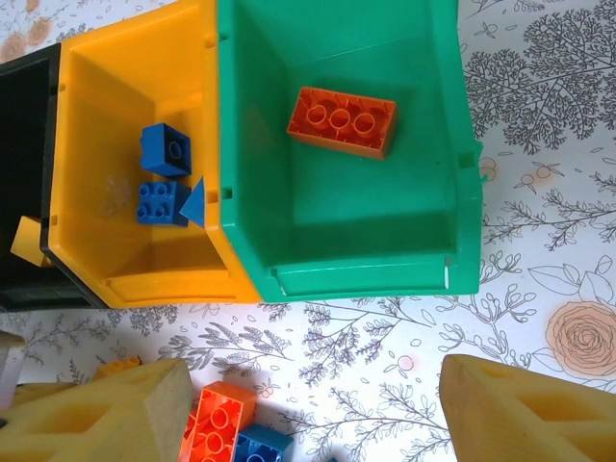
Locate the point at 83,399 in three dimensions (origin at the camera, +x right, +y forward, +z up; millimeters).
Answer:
(-43, 71, -32)

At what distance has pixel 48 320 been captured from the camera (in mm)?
329

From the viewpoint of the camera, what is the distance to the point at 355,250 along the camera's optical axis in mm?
241

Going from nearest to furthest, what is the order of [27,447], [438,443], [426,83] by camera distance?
[27,447]
[438,443]
[426,83]

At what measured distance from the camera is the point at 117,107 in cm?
27.4

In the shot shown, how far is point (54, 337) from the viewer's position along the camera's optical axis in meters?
0.324

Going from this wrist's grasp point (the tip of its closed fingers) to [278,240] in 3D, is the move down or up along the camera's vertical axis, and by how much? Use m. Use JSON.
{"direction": "up", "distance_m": 0.030}

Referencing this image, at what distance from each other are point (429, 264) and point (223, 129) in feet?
0.412

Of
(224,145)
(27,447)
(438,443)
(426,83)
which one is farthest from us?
(426,83)

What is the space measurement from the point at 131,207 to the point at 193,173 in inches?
2.05

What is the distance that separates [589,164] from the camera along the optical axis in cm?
20.7

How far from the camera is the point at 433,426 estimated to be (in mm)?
216

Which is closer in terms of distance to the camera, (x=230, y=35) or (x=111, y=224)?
(x=230, y=35)

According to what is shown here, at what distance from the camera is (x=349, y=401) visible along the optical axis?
9.22 inches

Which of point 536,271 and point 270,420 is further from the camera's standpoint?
point 270,420

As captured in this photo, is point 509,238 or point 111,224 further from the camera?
point 111,224

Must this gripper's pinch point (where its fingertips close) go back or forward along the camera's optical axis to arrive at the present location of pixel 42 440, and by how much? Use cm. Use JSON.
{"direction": "back", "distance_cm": 3.5}

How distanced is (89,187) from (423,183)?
0.216 m

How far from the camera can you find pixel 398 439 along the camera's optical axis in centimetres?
22.2

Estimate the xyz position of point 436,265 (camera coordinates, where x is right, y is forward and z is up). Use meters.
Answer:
(0.062, 0.186, -0.017)

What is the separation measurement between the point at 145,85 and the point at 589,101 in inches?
11.63

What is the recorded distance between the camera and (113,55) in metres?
0.248

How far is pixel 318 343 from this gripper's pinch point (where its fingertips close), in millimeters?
157

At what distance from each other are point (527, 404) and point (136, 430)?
0.238ft

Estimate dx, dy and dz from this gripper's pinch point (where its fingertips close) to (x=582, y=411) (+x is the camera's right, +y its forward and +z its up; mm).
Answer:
(47, -27, 4)

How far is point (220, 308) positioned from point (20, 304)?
16.7cm

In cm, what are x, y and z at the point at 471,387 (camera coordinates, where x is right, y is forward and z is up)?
(3.3, 7.7, -3.2)
